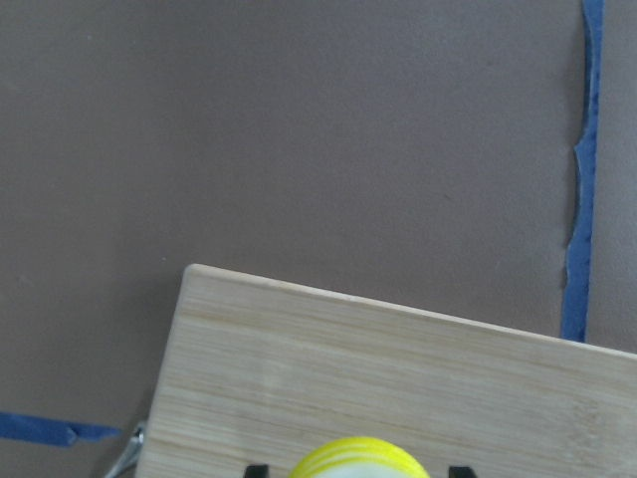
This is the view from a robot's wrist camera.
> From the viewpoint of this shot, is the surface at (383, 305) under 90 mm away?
No.
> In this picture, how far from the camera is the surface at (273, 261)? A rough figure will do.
198 mm.
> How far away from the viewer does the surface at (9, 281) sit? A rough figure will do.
201 mm.
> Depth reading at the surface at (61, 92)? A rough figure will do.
209 mm.
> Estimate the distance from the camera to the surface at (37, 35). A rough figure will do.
213 mm.
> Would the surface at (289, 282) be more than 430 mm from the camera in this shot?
No.
